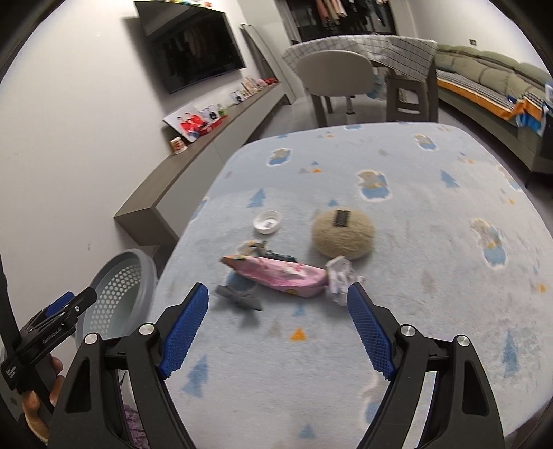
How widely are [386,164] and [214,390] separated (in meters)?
0.44

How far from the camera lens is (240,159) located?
1.729ft

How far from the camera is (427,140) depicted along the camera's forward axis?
0.37 m

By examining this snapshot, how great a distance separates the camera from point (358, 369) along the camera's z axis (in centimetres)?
15.7

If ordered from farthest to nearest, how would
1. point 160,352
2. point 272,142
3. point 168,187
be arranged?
point 168,187 > point 272,142 > point 160,352

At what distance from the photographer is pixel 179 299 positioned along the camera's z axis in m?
0.27

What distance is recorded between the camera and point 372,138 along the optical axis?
0.42 meters

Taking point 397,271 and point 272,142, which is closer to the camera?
point 397,271

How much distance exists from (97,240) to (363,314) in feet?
3.24

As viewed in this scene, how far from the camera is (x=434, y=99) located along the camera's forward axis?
770 mm

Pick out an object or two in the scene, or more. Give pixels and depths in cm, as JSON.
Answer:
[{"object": "crumpled white paper scrap", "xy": [340, 276], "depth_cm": 19.6}, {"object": "dark label", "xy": [341, 218], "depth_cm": 23.2}, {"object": "grey foil scrap", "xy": [241, 296], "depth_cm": 22.9}]

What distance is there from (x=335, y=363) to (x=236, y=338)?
10.9 centimetres

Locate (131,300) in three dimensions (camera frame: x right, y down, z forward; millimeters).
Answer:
(-366, 162, 424)

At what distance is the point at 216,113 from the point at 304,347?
5.261ft

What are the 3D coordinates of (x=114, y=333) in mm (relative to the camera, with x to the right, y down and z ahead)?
(-395, 236, 361)

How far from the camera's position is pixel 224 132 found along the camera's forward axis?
3.605 ft

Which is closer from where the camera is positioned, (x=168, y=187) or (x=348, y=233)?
(x=348, y=233)

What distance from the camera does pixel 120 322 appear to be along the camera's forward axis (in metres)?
0.39
